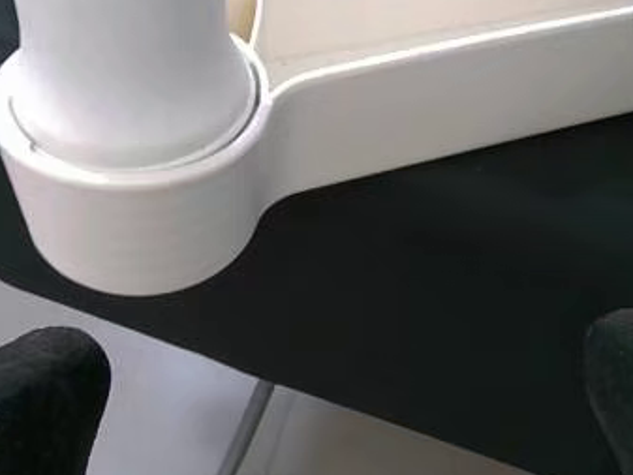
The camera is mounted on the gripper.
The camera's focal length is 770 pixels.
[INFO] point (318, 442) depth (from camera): 0.861 m
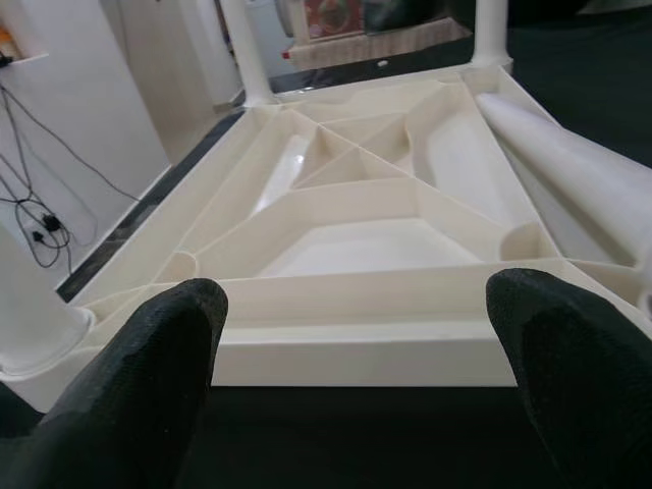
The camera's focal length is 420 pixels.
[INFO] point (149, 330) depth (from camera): 0.071 m
